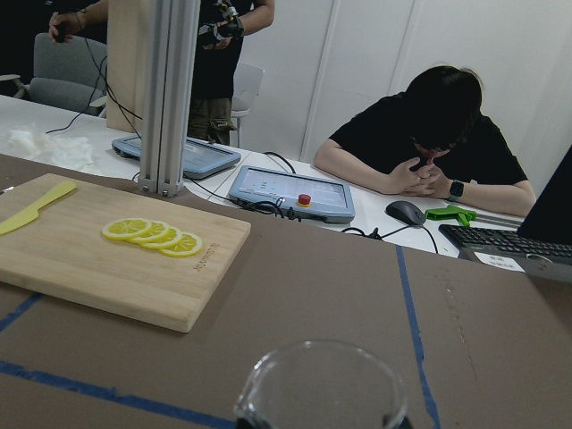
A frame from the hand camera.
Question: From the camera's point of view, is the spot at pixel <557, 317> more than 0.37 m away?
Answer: Yep

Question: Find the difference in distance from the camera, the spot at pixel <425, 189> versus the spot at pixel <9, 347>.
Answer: About 0.831 m

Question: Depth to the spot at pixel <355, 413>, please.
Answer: About 0.255 m

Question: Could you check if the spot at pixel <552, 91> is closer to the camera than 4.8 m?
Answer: Yep

